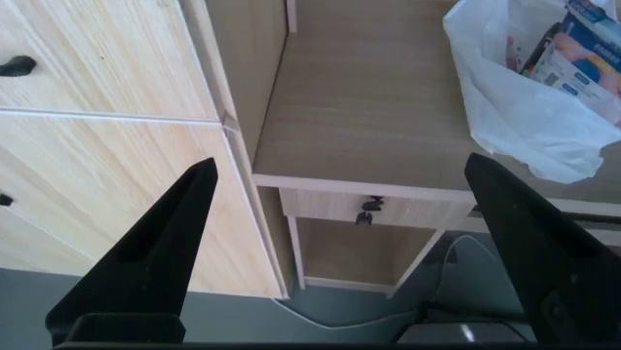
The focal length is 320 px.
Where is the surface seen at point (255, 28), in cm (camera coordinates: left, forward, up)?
(6.6, 39.4, 17.5)

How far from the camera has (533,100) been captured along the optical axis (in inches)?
14.31

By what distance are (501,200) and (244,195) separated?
37.4cm

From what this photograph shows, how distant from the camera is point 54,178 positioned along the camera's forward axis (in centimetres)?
45.5

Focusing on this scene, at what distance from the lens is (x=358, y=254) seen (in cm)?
94.8

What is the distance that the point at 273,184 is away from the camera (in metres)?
0.437

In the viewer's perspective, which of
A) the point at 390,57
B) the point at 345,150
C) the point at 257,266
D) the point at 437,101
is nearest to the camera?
the point at 345,150

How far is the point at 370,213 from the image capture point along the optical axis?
49.5 cm

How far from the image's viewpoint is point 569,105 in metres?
0.354

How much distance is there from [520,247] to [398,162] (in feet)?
1.113

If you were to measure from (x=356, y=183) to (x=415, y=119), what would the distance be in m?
0.143

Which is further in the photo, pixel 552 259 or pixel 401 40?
pixel 401 40

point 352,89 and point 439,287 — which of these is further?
point 439,287

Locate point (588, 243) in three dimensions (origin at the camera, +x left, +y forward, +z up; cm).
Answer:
(-7.0, 8.2, -1.7)

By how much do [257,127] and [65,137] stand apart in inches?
8.70

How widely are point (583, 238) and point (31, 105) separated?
445 millimetres

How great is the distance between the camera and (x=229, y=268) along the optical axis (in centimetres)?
72.3

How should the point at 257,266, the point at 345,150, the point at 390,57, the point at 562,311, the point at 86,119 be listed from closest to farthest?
the point at 562,311
the point at 86,119
the point at 345,150
the point at 390,57
the point at 257,266

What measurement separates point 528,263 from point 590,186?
1.410 feet

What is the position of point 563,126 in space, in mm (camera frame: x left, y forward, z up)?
(-280, 363, 54)

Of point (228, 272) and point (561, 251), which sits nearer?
point (561, 251)

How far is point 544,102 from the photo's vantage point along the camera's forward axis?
35.9 centimetres

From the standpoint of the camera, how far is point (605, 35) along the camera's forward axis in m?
0.355
